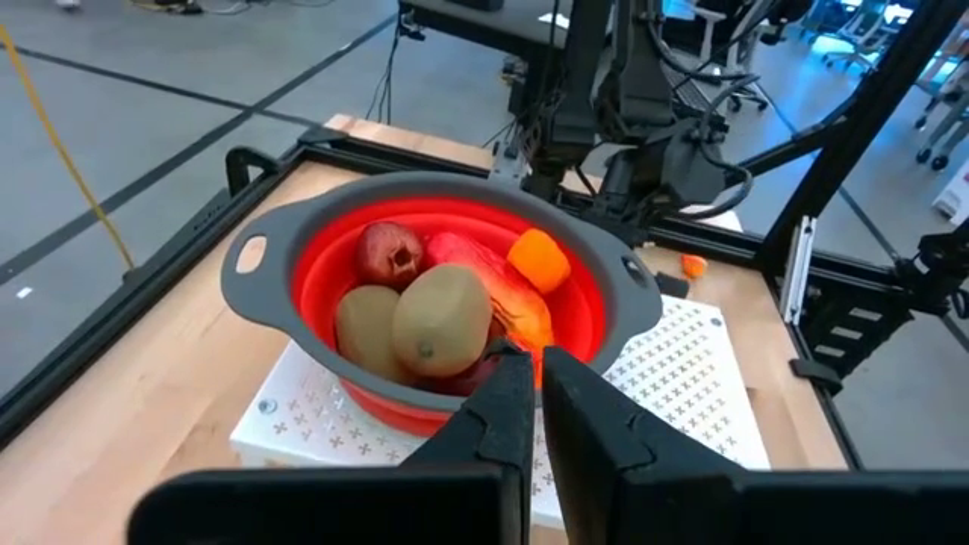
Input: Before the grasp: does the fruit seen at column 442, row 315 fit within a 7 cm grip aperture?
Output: yep
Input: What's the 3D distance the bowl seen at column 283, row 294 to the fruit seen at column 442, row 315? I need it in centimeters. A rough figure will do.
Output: 8
